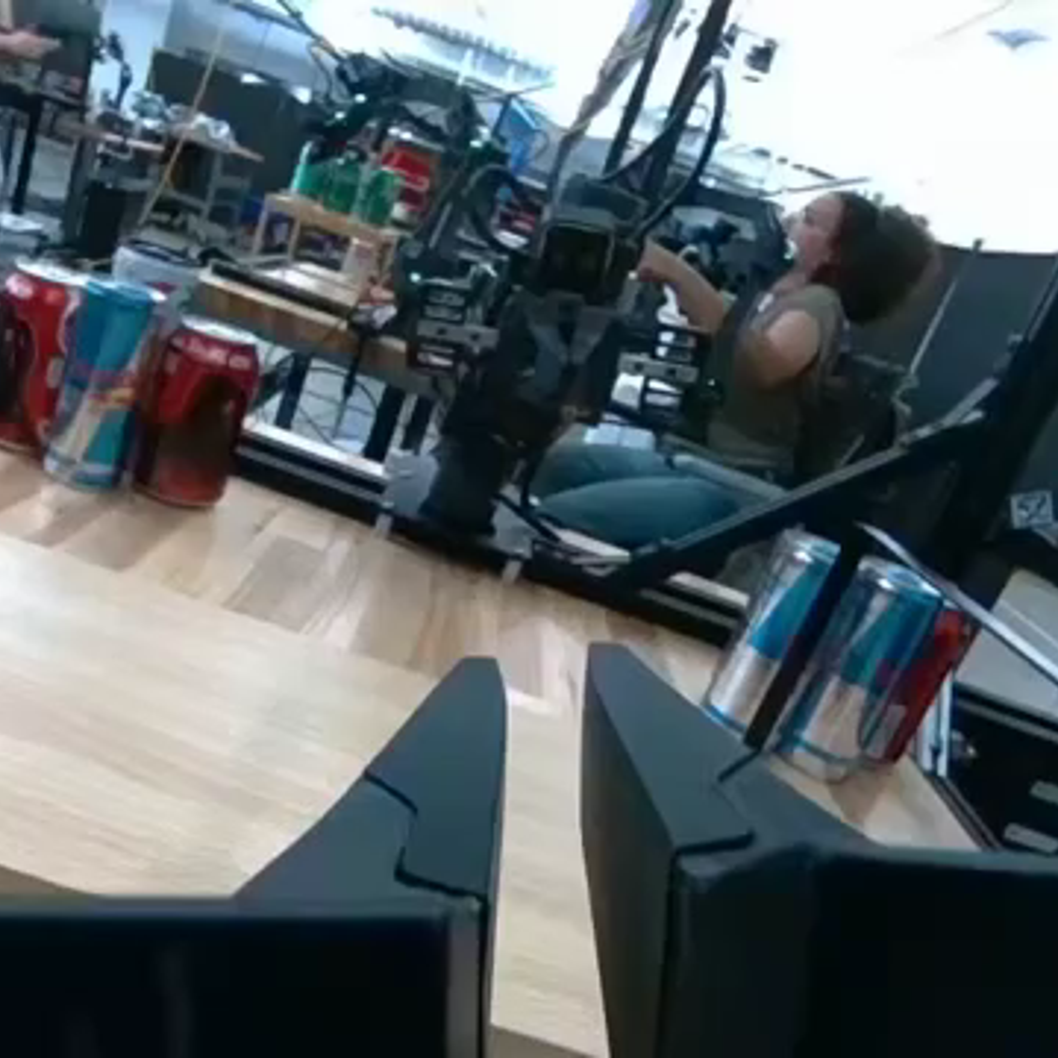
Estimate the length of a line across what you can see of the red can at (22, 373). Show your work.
Physical size ≈ 12.8 cm
Endpoints: (5, 444), (48, 266)
Size in pixels = √((48 − 5)² + (444 − 266)²) = 183 px
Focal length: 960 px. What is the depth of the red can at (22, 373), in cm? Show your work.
Depth = focal length × physical size ÷ size in pixels = 960 × 12.8 ÷ 183 = 67.1 cm
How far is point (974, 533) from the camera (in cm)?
73.2
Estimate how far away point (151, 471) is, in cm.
66.6
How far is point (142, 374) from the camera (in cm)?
63.8
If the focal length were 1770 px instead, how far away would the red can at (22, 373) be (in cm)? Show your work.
Depth = focal length × physical size ÷ size in pixels = 1770 × 12.8 ÷ 183 = 123.8 cm
